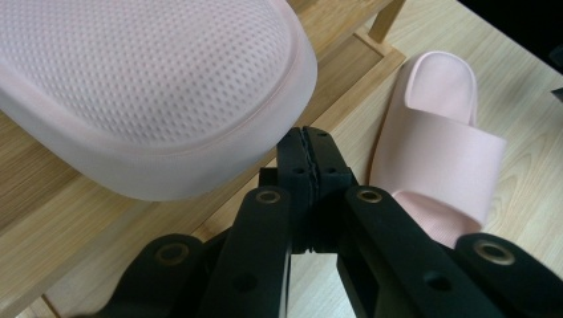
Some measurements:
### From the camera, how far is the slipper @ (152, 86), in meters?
0.088 m, roughly.

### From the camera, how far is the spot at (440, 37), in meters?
0.388 m, roughly.

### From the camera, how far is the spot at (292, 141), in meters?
0.112 m, roughly.

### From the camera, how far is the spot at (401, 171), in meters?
0.264 m, roughly.

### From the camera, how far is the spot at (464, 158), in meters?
0.244 m, roughly.

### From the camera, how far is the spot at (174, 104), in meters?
0.083 m, roughly.

